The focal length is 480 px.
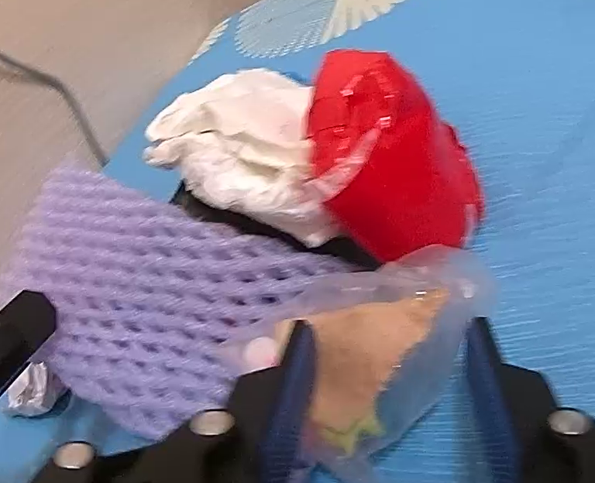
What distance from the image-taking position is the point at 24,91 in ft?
1.18

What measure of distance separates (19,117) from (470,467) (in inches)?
16.40

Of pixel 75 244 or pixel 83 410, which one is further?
pixel 83 410

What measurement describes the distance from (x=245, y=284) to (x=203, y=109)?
0.07 m

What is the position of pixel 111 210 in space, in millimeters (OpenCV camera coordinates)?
(-71, -11, 170)

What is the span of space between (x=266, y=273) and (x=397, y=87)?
73 millimetres

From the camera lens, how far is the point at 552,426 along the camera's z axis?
6.7 cm

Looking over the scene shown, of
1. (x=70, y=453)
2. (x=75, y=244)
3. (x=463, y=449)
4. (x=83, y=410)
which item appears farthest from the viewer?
(x=83, y=410)

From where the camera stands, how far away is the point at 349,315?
0.402ft

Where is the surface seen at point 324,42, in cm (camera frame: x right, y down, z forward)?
(1.7, -16.1, 36.3)

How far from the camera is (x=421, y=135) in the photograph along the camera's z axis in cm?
14.4

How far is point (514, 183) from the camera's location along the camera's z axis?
163mm

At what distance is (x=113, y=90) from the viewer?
1.459 ft

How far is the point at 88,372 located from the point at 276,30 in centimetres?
38.6

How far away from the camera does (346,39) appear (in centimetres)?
34.5

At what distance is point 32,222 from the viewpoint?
17.3 centimetres

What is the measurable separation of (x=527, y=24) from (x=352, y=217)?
0.18 metres

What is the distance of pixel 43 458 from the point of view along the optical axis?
21.4cm

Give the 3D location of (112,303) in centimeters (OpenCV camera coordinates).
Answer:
(-6.6, 2.2, 15.8)

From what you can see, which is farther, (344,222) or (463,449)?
(344,222)

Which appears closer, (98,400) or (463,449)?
(463,449)

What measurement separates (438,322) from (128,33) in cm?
47.6

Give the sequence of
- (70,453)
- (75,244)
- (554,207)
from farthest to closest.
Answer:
1. (75,244)
2. (554,207)
3. (70,453)
